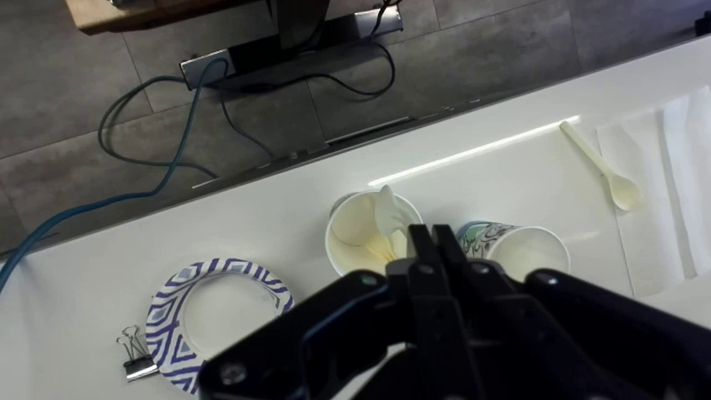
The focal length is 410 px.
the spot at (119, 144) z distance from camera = 1169 millimetres.
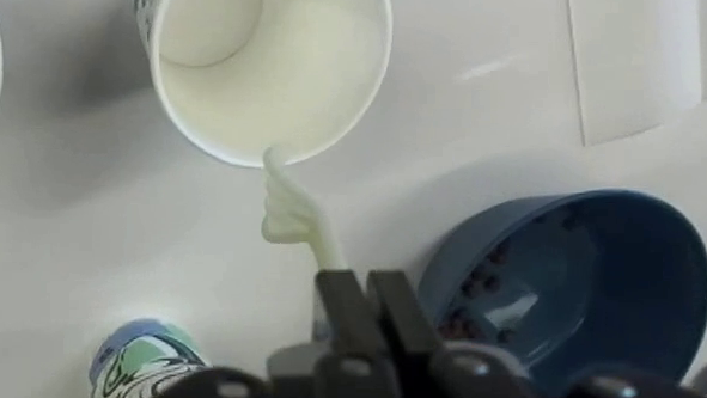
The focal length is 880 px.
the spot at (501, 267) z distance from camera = 538 millimetres.
